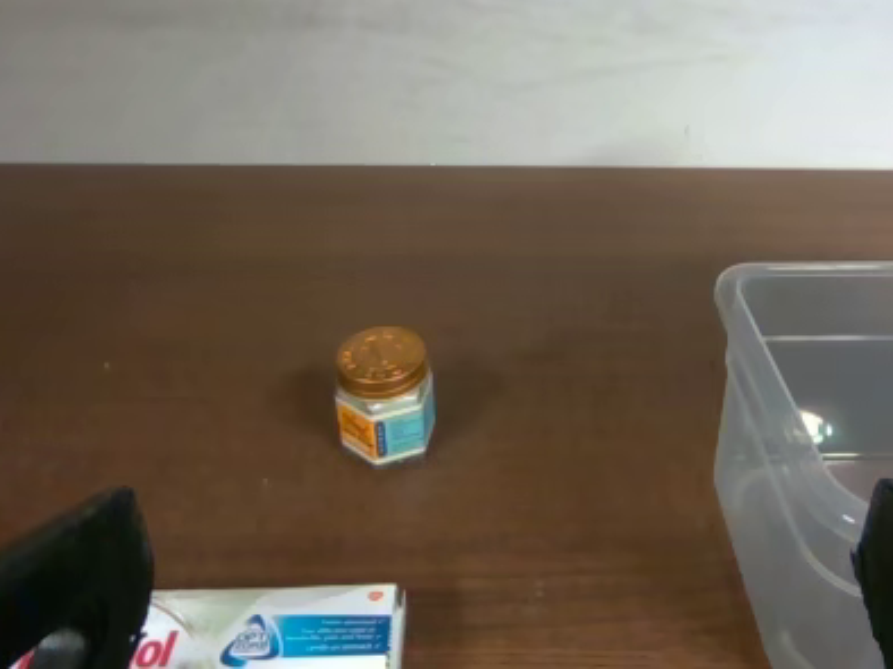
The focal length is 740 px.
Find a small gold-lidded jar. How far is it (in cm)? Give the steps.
Location: (386, 382)
Endpoints: (379, 327), (389, 463)
Size in the image = √((389 - 379)² + (463 - 327)²) = 136 px
Physical size ≈ 6.1 cm
Distance = focal length × physical size / size in the image = 740 × 6.1 / 136 = 33.2 cm
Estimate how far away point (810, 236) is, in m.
0.533
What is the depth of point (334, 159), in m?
0.637
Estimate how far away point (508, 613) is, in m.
0.274
